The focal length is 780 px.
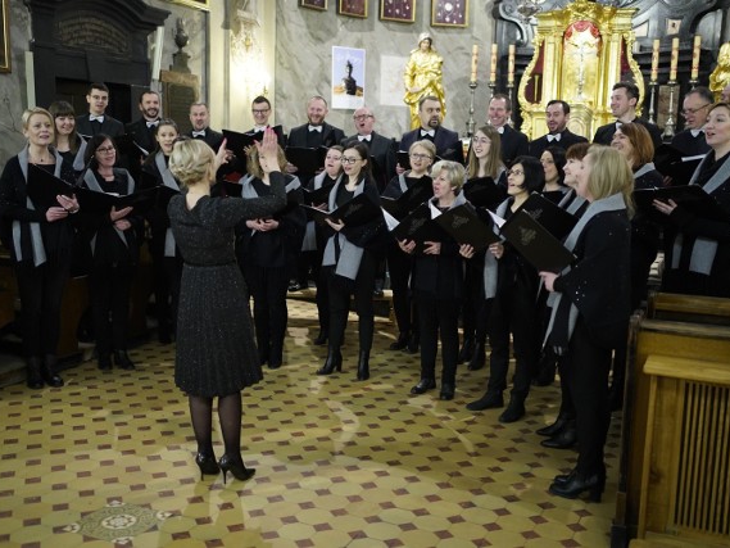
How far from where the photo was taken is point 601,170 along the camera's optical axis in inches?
133

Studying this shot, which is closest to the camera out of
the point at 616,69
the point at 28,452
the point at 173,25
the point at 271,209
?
the point at 271,209

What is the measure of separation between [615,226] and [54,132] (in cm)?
368

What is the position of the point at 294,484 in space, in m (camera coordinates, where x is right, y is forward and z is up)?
(-0.34, 3.78, -1.01)

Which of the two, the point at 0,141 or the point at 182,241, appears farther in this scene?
the point at 0,141

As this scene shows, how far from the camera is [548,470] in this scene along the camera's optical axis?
13.1ft

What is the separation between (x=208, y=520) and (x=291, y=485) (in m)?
0.49

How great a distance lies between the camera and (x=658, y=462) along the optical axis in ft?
9.92

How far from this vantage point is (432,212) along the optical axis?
15.3 feet

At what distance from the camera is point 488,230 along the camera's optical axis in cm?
436

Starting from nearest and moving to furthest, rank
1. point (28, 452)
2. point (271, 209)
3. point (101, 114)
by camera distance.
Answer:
point (271, 209) < point (28, 452) < point (101, 114)

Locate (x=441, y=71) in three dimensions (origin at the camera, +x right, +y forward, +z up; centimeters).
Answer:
(126, 1285, 332)

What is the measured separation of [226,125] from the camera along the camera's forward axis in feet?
35.3

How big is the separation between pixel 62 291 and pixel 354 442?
2.28m

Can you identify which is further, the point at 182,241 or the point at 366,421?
the point at 366,421

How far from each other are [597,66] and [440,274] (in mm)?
8531

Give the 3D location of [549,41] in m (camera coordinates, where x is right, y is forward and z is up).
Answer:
(2.90, 12.31, 3.65)

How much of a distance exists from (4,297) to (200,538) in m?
2.70

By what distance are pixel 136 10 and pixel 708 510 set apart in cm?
804

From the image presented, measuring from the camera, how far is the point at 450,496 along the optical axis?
3.68 metres

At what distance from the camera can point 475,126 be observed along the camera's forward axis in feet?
43.4

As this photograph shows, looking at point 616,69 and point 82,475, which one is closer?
point 82,475

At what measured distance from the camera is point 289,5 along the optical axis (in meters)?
11.8
